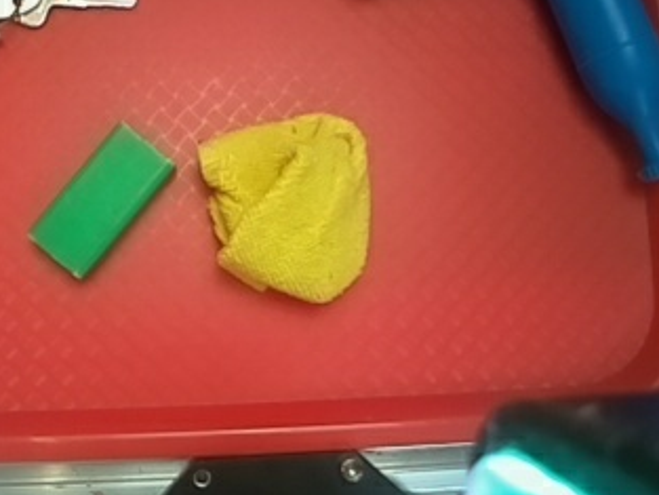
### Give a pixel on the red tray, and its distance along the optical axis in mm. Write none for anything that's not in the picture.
(217, 409), 286 millimeters

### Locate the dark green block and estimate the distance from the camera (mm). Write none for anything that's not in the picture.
(104, 196), 278 millimeters

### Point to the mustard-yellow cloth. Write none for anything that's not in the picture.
(293, 201)

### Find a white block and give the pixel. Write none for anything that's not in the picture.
none

